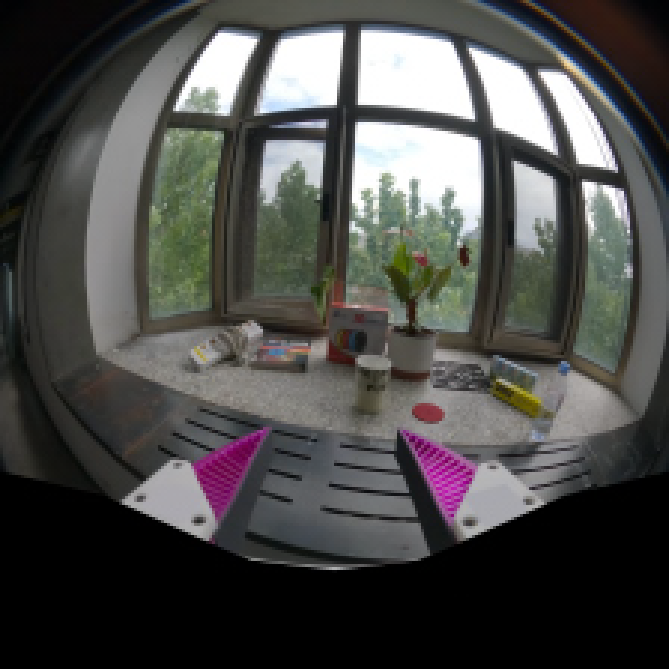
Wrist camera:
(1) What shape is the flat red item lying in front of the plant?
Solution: Round, like a disc
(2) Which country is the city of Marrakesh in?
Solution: Marrakesh is in Morocco.
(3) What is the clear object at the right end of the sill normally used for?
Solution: It is a bottle, normally used for holding water or another drink.
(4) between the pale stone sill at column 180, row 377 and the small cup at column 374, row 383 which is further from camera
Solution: The pale stone sill, it's more distant.
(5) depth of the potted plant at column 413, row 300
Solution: 846 mm, roughly.
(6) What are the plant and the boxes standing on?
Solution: A speckled stone windowsill
